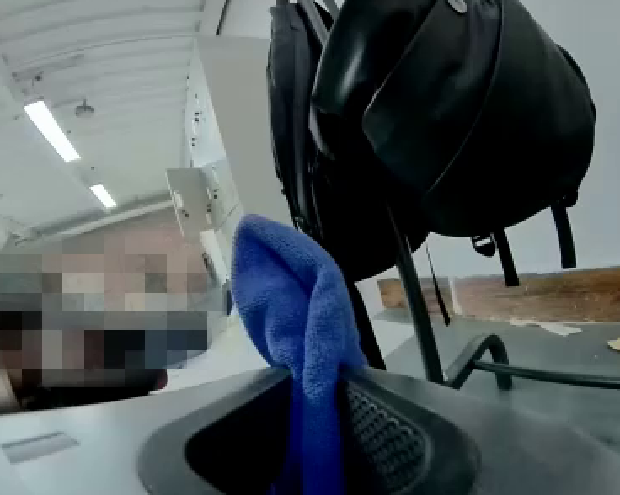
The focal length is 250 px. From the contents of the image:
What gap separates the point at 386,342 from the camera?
105.2 centimetres

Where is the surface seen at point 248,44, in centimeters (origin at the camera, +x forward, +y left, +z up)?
(118.0, 35.4, 113.6)

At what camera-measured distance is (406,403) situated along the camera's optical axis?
6.8 cm

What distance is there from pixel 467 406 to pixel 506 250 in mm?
359

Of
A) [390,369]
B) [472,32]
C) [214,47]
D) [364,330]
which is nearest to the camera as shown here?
[472,32]

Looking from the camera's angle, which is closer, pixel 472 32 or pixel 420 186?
pixel 472 32

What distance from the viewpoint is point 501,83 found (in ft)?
0.44

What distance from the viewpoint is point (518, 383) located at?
41.1 cm

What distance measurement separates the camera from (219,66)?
107.9cm

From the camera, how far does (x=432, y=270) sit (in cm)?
84.5

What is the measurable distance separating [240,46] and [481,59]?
1.50 metres

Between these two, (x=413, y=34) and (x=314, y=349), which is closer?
(x=314, y=349)

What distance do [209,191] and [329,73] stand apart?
1.41m

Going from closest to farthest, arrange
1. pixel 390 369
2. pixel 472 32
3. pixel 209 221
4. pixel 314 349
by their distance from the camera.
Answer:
pixel 314 349 < pixel 472 32 < pixel 390 369 < pixel 209 221

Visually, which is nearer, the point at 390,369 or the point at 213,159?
the point at 390,369

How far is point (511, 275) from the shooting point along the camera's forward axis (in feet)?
1.06

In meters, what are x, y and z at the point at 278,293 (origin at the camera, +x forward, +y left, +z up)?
(0.115, 0.014, -0.021)

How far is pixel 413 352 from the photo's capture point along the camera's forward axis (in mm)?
701

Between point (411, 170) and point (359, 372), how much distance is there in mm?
184

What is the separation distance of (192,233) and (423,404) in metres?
1.54

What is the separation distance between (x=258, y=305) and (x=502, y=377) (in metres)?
0.58

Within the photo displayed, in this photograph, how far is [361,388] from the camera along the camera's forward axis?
83mm

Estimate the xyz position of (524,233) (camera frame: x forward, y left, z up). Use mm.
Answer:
(559, -580, 38)
